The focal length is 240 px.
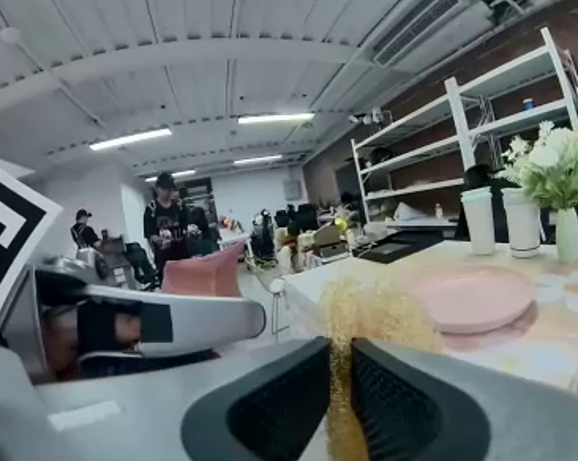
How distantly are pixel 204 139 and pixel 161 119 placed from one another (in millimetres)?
1132

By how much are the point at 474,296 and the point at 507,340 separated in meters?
0.149

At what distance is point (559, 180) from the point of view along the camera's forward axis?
0.268m

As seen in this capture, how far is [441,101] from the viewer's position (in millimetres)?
1852

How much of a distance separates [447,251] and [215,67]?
309.0 cm

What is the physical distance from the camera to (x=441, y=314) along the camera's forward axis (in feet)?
1.119

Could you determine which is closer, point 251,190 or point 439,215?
point 439,215

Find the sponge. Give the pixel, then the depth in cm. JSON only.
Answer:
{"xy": [373, 314], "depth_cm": 10.7}

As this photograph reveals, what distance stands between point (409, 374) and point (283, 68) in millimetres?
3444

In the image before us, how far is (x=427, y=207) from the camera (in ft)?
9.349

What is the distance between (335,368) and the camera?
10.4 cm

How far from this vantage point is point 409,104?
9.705 ft

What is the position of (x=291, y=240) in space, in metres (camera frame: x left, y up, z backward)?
(-0.030, -0.147, -3.434)

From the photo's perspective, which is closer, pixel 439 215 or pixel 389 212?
pixel 439 215

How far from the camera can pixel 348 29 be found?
6.728 feet

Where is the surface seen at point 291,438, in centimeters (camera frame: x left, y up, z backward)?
(0.3, -8.1, -7.8)

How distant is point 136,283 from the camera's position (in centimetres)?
446.0

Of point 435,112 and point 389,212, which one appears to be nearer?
point 435,112
